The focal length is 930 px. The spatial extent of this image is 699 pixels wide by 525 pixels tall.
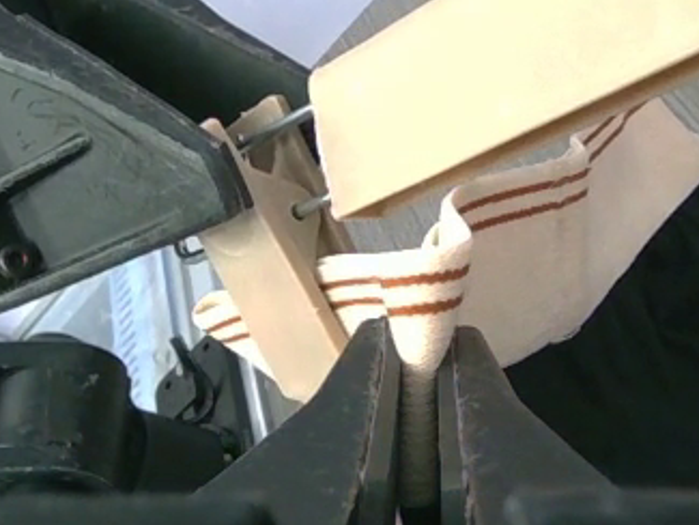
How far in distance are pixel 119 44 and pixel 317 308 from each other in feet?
0.26

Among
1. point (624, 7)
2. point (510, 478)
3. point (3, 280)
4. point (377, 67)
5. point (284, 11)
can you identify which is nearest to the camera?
point (510, 478)

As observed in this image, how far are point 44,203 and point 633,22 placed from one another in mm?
129

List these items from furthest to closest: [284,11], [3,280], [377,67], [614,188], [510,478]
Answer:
[284,11] → [3,280] → [614,188] → [377,67] → [510,478]

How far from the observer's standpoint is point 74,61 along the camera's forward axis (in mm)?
179

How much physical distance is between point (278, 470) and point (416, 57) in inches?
3.04

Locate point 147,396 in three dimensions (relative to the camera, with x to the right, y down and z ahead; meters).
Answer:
(-0.132, 0.089, 0.635)

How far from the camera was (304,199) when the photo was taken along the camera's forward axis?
174 millimetres

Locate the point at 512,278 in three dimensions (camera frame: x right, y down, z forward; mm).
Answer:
(29, 3, 162)

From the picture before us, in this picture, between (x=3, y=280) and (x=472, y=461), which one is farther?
(x=3, y=280)

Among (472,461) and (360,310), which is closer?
(472,461)

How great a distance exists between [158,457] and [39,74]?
0.34 metres

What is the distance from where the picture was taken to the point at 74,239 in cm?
19.6

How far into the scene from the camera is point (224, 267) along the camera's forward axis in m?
0.18

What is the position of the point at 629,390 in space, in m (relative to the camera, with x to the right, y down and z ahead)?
(0.062, 0.028, 0.201)

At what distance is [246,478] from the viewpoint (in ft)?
0.28

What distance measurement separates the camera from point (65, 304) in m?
0.79

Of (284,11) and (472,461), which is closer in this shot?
(472,461)

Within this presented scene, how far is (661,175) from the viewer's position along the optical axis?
0.621 ft

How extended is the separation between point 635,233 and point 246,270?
78 mm

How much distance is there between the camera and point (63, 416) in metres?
0.44

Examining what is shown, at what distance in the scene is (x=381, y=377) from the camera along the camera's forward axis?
114 millimetres

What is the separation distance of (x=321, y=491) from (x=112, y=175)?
11.5 centimetres
